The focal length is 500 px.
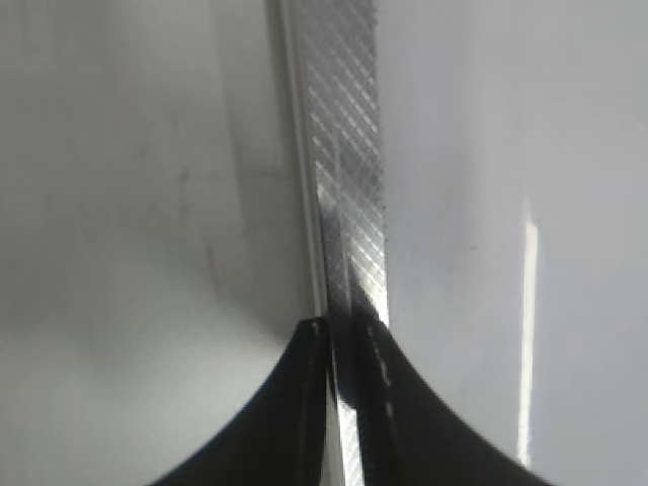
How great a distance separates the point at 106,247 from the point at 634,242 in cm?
14.2

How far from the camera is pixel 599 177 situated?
0.137 m

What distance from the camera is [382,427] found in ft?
0.247

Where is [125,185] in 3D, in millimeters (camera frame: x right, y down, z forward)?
(-43, -9, 107)

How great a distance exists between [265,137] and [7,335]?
0.221 ft

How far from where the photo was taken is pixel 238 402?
12.8cm

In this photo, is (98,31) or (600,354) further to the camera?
(600,354)

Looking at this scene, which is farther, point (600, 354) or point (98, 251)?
point (600, 354)

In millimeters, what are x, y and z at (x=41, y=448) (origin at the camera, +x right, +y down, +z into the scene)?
(-65, 51, 115)

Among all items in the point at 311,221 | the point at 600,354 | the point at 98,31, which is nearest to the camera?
the point at 98,31

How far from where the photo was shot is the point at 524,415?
153 mm

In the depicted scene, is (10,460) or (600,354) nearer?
(10,460)

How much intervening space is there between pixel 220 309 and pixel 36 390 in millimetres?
41

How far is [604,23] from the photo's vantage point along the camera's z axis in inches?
4.89

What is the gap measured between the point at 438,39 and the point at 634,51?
0.056 metres

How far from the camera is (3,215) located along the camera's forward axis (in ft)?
0.330

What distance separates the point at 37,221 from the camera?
10.3cm

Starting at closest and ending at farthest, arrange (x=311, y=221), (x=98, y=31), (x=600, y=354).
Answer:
(x=98, y=31) → (x=311, y=221) → (x=600, y=354)

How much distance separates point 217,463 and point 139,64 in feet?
0.252

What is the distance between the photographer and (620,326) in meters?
0.154

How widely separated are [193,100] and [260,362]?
0.066 metres

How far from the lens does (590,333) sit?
151 mm

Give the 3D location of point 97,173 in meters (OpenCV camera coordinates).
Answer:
(-0.047, -0.011, 0.105)
